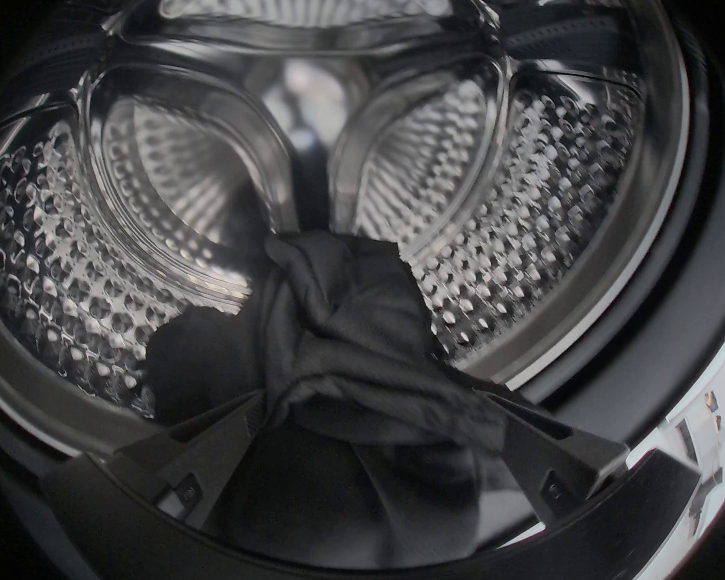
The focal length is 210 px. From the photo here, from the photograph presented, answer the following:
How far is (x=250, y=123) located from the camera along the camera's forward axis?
0.14 m

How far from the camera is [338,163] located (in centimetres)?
17.6

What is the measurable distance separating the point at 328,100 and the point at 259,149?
0.243 ft

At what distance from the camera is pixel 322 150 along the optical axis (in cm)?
16.5

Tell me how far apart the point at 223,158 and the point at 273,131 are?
55 mm

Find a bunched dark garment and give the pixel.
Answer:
[342,335]

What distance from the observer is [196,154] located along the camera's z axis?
0.469ft

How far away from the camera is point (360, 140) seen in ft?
0.56

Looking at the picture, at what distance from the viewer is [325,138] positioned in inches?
6.28

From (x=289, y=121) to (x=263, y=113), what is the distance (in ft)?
0.08

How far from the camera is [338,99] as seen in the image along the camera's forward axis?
139 millimetres

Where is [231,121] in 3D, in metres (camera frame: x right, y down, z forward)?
(-0.115, -0.147, 0.131)

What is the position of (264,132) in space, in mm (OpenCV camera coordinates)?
(-86, -137, 144)

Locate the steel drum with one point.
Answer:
(462,169)

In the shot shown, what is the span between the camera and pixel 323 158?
17.0 cm
